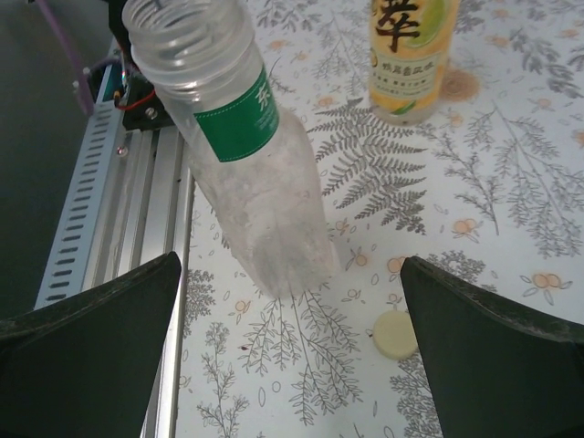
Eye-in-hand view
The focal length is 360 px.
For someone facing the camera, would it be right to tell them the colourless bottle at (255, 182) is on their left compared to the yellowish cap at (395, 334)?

No.

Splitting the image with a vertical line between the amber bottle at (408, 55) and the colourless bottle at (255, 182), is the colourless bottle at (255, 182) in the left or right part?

Left.

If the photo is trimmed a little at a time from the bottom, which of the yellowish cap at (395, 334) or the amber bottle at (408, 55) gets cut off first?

The yellowish cap.

